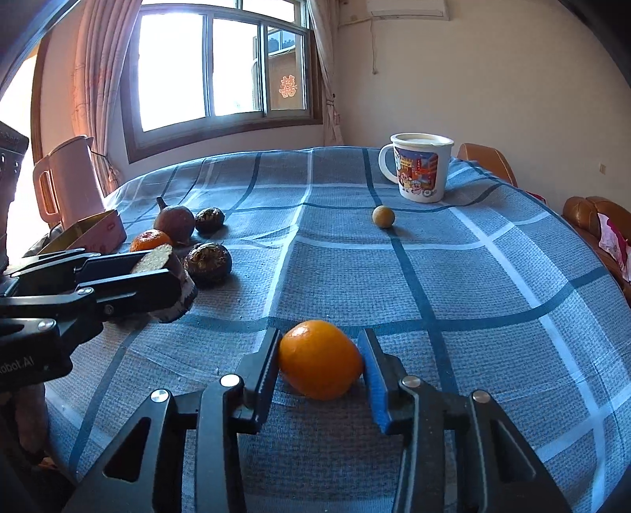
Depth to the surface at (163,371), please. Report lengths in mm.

About 116 millimetres.

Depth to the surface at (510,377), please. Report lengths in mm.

About 101 millimetres.

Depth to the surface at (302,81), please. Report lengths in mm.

About 1788 millimetres.

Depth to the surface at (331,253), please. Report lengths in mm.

About 218 millimetres.

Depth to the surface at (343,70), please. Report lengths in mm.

About 1906 millimetres.

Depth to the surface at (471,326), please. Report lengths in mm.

About 138 millimetres.

